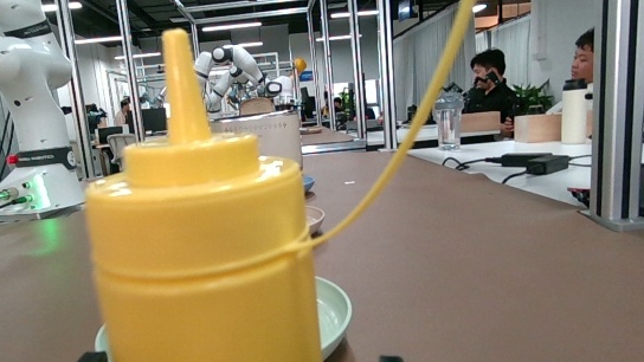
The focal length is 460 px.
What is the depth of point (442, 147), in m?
1.675
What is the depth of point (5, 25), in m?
1.021
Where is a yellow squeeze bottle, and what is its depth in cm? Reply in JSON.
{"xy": [207, 299], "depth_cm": 10.6}
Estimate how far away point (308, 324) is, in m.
0.126
